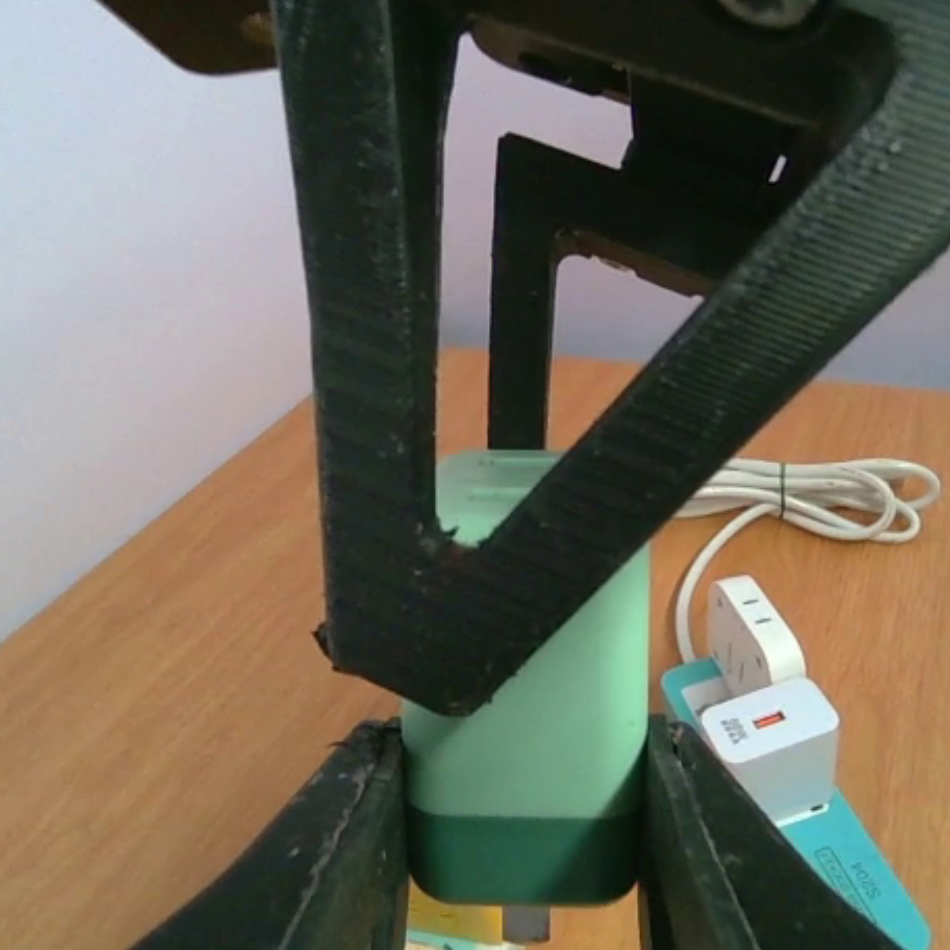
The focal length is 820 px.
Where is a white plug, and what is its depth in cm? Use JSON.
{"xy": [757, 648], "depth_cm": 34.9}
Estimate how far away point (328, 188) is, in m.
0.066
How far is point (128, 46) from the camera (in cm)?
59.0
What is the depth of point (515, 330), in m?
0.121
